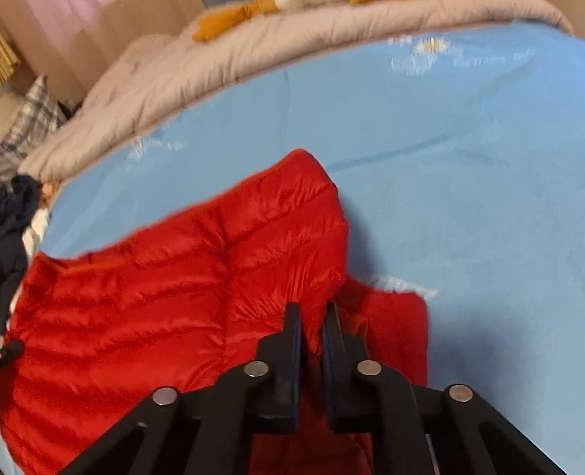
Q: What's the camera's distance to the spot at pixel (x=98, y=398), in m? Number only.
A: 0.166
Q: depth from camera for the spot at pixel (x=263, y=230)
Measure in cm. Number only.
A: 20.0
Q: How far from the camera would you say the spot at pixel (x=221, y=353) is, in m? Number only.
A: 0.161
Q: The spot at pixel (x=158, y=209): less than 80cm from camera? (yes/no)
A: Yes.
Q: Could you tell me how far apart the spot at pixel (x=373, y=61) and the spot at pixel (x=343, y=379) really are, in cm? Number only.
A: 48.7
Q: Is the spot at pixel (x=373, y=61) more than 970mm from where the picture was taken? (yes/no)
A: No.
